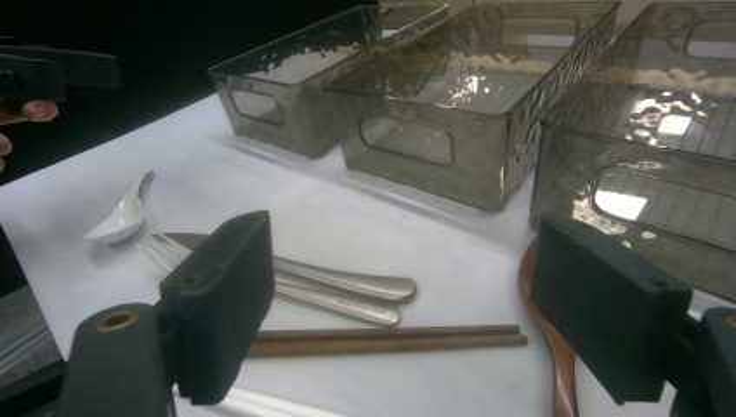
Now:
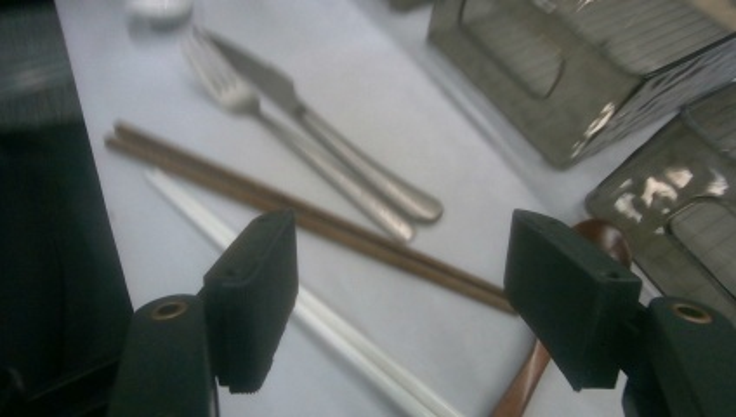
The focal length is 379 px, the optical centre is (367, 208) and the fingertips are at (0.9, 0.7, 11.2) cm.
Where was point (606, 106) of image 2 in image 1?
[497, 146]
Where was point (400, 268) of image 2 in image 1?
[401, 351]
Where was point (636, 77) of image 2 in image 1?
[502, 115]
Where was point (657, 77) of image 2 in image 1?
[517, 111]
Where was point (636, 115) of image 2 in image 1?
[526, 147]
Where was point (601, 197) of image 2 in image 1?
[538, 214]
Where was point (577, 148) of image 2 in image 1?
[501, 190]
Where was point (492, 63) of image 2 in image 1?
[406, 161]
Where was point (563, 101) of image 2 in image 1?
[465, 158]
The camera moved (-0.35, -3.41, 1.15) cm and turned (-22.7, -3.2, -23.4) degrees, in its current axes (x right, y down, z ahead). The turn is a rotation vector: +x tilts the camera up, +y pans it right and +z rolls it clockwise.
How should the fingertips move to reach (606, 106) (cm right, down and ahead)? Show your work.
Match in image 1: (497, 146)
Lens distortion: small
Corrected for the turn = (497, 146) rotated by (22.7, 3.2, 23.4) degrees = (589, 48)
Disparity in y = 48 - 106 = -58 px
Pixels from centre = 48 - 208 = -160 px
Depth = (focal length · move down - pixels from centre · move ahead) / disparity = (379 · (-3.41) - (-160) · 1.15) / (-58) = (-1292.39 - (-184)) / (-58) = -1108.39 / (-58) = 19.1 cm
Right of the camera ≈ 12.2 cm
Down from the camera ≈ -5.2 cm
Offset = (right, down, depth) - fingertips = (12.2, -5.2, 19.1) - (0.9, 0.7, 11.2) = (11.3, -5.9, 7.9) cm
Between the fingers? no
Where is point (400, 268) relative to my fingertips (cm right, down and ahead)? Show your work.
Match in image 1: (401, 351)
Lens distortion: small
Corrected for the turn = (401, 351) rotated by (22.7, 3.2, 23.4) degrees = (393, 204)
Disparity in y = 204 - 268 = -64 px
Pixels from centre = 204 - 208 = -4 px
Depth = (focal length · move down - pixels from centre · move ahead) / disparity = (379 · (-3.41) - (-4) · 1.15) / (-64) = (-1292.39 - (-4.6)) / (-64) = -1287.79 / (-64) = 20.1 cm
Right of the camera = (x - centre x) · depth / focal length = (400 - 367) · 20.1 / 379 = 1.8 cm
Down from the camera = (y - centre y) · depth / focal length = (268 - 208) · 20.1 / 379 = 3.2 cm
Offset = (right, down, depth) - fingertips = (1.8, 3.2, 20.1) - (0.9, 0.7, 11.2) = (0.9, 2.5, 8.9) cm
Between the fingers? no
